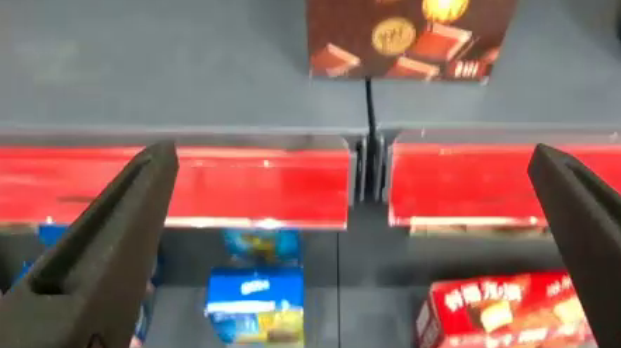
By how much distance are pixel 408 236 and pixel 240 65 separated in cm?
46.0

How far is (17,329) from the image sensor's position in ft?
0.226

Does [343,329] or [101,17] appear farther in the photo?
[343,329]

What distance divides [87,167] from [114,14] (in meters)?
0.105

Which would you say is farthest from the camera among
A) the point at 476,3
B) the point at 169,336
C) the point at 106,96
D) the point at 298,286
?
the point at 169,336

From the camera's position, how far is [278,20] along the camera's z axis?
0.264 metres

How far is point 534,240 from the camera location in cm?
63.5

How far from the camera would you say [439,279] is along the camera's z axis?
2.000 ft

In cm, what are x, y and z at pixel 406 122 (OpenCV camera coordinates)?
(4.5, -2.4, 21.4)

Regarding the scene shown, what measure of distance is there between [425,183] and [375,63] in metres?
0.062

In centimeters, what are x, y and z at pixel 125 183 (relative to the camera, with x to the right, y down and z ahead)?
(-4.0, 0.2, 10.1)

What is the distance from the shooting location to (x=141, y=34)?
25.9 cm

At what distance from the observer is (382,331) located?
577mm

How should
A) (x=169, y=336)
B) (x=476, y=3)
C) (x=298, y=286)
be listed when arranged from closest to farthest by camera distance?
(x=476, y=3)
(x=298, y=286)
(x=169, y=336)

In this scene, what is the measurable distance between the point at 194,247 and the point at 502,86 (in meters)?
0.504

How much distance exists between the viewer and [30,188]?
0.226 metres

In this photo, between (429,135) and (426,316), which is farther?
(426,316)

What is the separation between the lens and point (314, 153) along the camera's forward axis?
21.0cm

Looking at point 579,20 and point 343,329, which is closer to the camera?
point 579,20

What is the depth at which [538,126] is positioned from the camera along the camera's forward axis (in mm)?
210

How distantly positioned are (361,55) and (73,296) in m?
0.174

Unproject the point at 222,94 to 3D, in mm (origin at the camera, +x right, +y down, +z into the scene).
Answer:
(-43, -40, 229)

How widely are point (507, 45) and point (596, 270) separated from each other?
184 mm
